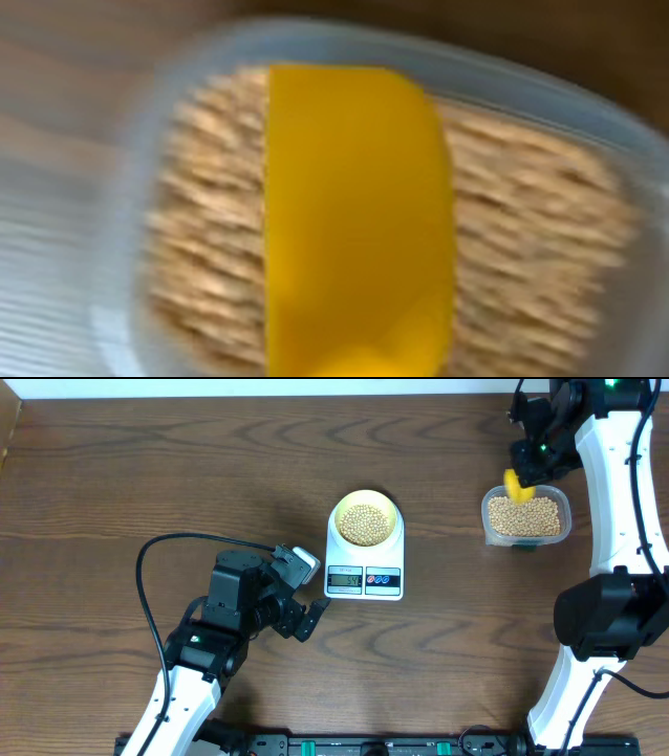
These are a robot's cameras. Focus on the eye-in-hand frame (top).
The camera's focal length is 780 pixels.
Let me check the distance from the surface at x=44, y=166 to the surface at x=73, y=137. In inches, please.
0.6 in
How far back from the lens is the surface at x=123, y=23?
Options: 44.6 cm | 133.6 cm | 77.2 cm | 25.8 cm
25.8 cm
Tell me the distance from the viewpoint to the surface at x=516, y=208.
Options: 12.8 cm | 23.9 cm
23.9 cm
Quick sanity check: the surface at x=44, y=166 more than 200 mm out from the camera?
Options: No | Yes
Yes
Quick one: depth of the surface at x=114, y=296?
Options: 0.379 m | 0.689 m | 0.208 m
0.208 m
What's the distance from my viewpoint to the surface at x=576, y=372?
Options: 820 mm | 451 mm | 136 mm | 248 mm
248 mm
